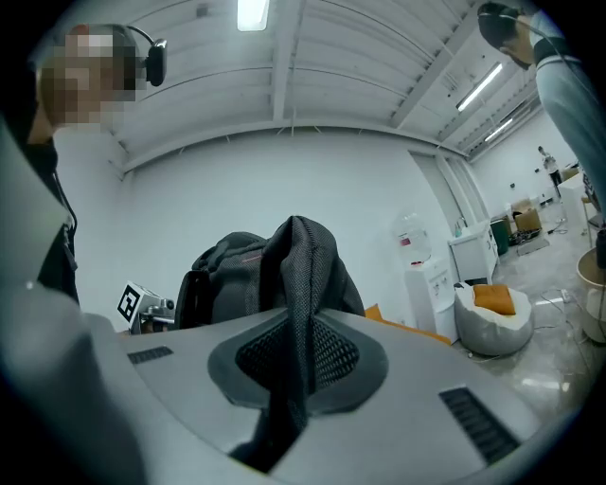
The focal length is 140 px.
Determine whether pixel [237, 169] or pixel [375, 188] is closer to the camera.
=> Pixel [237, 169], it seems.
Figure out whether pixel [355, 122] or pixel [412, 326] is nearer the camera.
=> The nearer one is pixel [412, 326].
dist pixel [375, 188] to pixel [347, 191]?
=> Around 39 centimeters.
